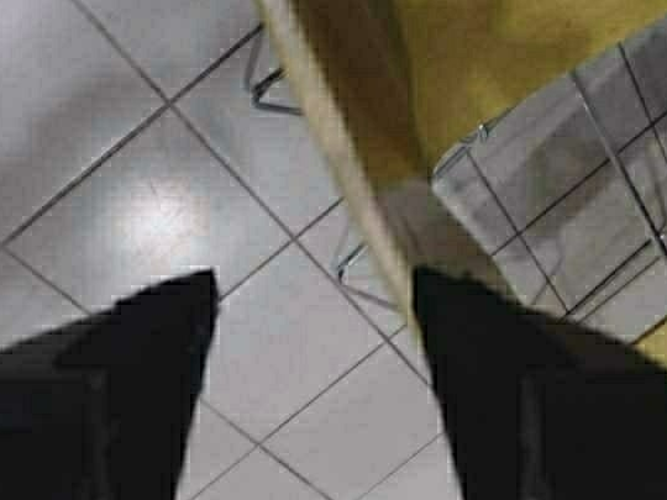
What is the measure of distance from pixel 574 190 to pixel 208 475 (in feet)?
2.293

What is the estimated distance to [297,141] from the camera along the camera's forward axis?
3.459 ft

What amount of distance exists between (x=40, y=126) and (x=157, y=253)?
8.31 inches

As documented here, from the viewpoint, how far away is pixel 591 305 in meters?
1.373

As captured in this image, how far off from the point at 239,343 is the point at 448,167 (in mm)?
381

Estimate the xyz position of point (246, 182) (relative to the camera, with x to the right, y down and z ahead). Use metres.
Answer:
(-0.112, -0.088, 1.058)

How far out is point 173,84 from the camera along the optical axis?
0.977 metres

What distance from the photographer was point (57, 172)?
3.228 feet

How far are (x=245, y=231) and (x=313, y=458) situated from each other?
41.4 cm

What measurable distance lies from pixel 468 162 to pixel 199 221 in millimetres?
385

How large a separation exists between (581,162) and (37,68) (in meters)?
0.763

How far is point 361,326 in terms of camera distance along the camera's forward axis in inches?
47.52

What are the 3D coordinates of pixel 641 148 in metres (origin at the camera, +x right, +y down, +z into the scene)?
(0.467, -0.154, 1.244)

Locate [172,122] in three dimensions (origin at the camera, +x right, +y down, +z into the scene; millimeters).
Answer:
(-196, -155, 997)

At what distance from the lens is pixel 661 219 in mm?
1334

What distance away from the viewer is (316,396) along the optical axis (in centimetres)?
122.4

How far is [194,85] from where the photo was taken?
98.4 cm

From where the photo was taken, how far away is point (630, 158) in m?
1.247
